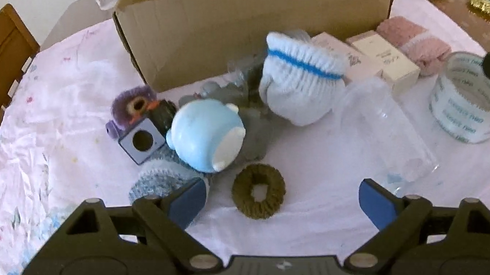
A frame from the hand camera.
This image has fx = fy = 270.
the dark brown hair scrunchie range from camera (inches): 7.8
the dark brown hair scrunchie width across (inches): 1.5
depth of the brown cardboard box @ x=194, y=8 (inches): 8.5
